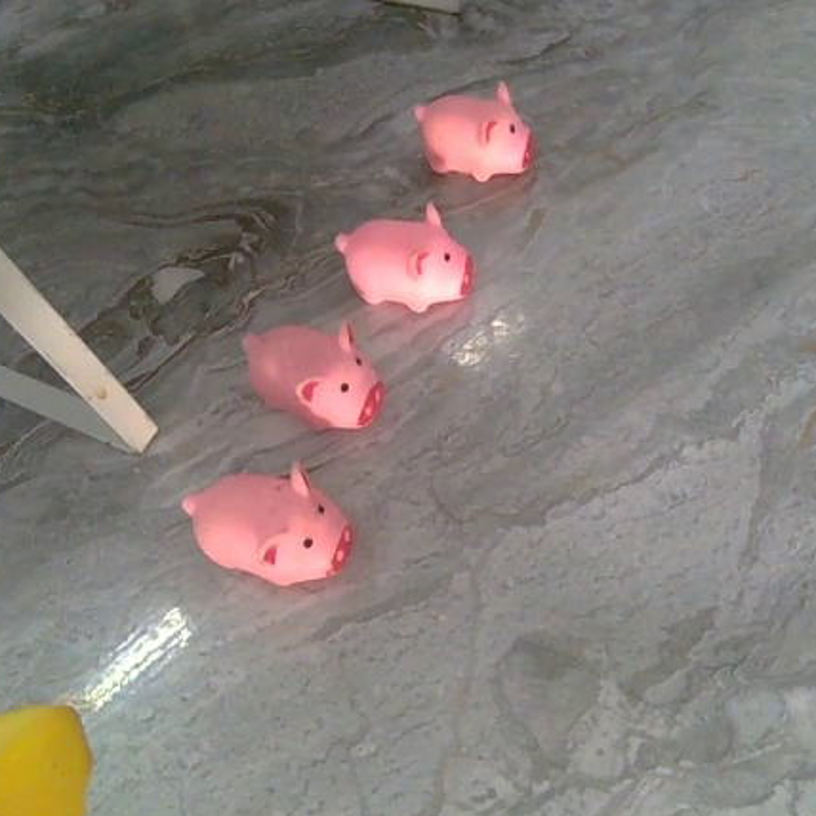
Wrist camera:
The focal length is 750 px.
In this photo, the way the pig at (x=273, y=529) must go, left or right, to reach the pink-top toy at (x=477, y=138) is right.
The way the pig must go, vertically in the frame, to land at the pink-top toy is up.
